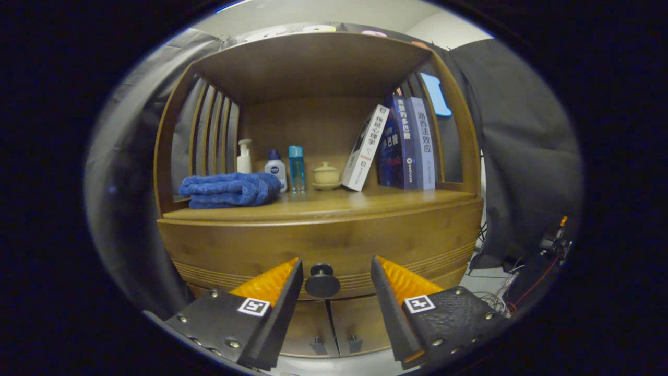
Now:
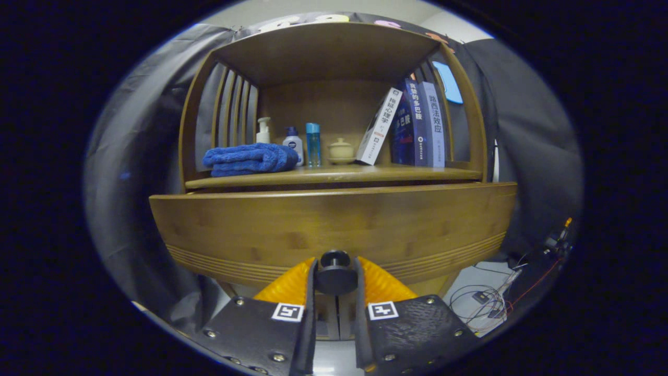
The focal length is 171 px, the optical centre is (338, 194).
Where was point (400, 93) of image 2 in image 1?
[387, 110]
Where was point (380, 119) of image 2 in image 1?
[367, 141]
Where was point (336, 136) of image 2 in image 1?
[321, 159]
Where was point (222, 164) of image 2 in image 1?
[199, 196]
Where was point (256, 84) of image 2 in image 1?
[237, 102]
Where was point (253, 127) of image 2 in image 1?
[234, 149]
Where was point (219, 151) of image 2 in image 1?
[196, 180]
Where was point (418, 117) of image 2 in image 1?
[407, 136]
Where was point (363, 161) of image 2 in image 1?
[350, 187]
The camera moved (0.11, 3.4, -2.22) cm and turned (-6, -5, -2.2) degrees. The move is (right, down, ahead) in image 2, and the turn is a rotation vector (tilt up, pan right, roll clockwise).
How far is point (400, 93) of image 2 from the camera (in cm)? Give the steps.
In image 1: (387, 110)
Lens distortion: too large to triangulate
Estimated depth ≈ 35.0 cm
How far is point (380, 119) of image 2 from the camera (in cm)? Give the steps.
In image 1: (367, 141)
Lens distortion: too large to triangulate
Estimated depth ≈ 37.3 cm
